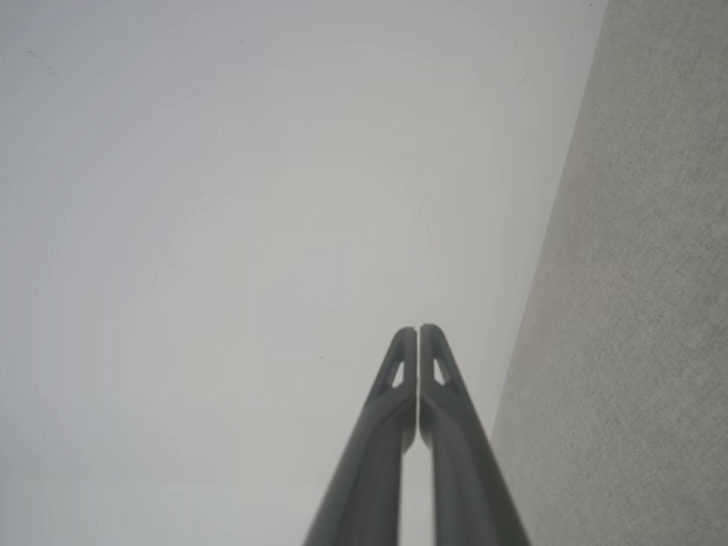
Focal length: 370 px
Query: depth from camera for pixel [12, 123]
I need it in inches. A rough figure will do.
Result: 20 inches
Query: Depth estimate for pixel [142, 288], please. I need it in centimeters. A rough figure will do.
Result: 62 centimeters
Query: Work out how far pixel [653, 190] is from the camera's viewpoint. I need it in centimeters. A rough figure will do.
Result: 19 centimeters
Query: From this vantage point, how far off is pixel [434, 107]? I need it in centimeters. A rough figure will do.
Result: 49 centimeters
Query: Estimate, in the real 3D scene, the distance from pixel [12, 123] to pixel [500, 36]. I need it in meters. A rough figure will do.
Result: 0.63 meters
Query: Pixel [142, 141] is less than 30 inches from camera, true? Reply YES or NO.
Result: YES
